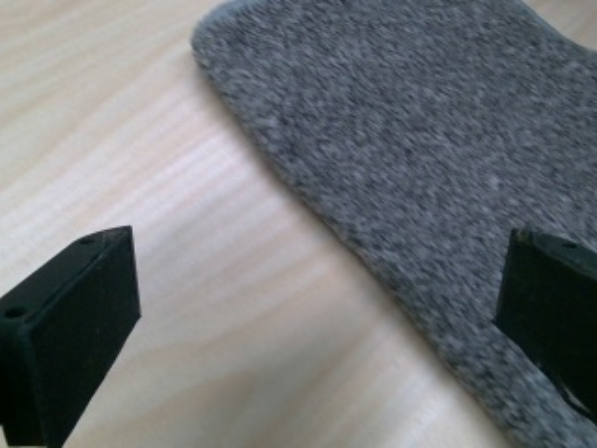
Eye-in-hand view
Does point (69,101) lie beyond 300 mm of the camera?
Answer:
No.
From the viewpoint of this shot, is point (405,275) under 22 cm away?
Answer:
Yes.
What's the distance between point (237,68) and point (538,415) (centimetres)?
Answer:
It's about 16.0 cm.
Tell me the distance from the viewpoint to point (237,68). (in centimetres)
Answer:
Estimated at 15.9 cm.
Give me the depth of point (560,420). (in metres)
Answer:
Maybe 0.130 m.
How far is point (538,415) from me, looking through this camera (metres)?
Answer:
Roughly 0.130 m from the viewpoint.
